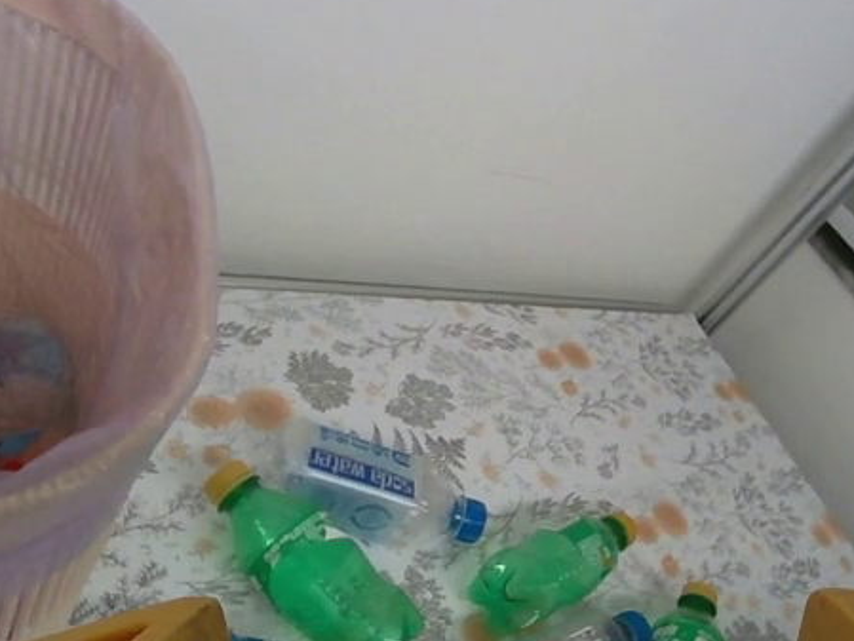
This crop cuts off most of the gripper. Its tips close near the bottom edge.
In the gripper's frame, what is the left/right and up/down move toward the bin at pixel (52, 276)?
left by 21.2 cm; down by 4.4 cm
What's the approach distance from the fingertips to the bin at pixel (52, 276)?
25.5 cm
